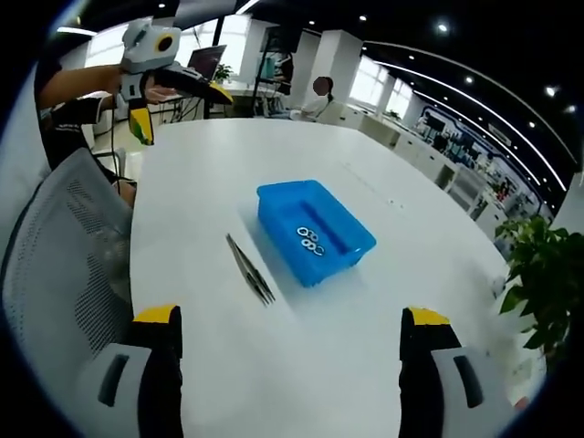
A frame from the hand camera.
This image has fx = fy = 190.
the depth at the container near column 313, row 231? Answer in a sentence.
I'd say 32.9 cm.
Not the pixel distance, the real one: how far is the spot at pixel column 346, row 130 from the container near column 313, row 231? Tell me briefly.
Around 93.2 cm.
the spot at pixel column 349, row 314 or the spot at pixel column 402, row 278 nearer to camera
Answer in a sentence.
The spot at pixel column 349, row 314 is closer.
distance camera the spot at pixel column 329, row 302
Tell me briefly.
About 24.0 cm.
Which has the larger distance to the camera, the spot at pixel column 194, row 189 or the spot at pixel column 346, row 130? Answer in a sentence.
The spot at pixel column 346, row 130 lies farther out.
